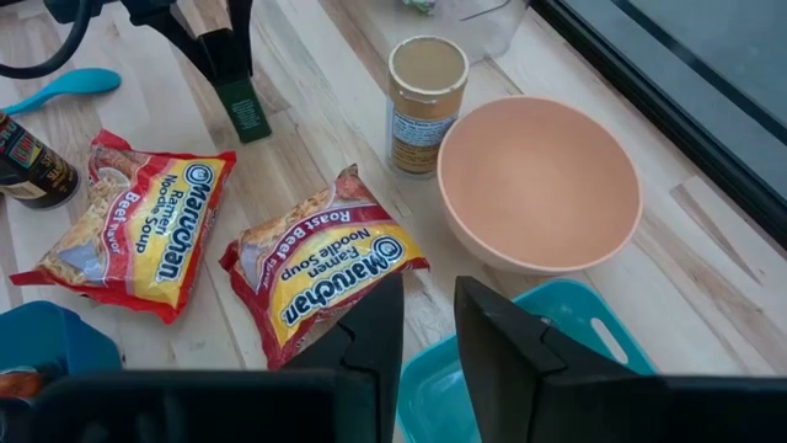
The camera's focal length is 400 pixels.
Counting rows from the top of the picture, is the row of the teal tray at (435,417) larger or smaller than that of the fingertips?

The row number is larger for the teal tray at (435,417).

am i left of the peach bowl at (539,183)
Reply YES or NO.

YES

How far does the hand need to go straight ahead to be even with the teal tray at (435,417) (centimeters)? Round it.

The axial distance from the jaws to the teal tray at (435,417) is 11 cm.

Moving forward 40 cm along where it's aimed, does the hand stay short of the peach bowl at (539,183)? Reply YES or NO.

NO

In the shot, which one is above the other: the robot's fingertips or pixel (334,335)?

In the shot, the robot's fingertips are above pixel (334,335).

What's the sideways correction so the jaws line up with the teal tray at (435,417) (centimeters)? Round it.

The left/right gap between the gripper fingers and the teal tray at (435,417) measures 2 cm to the right.

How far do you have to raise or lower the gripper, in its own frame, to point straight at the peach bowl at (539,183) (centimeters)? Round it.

The up/down offset of the peach bowl at (539,183) from the tool axis, in the end effector's frame, is 4 cm down.

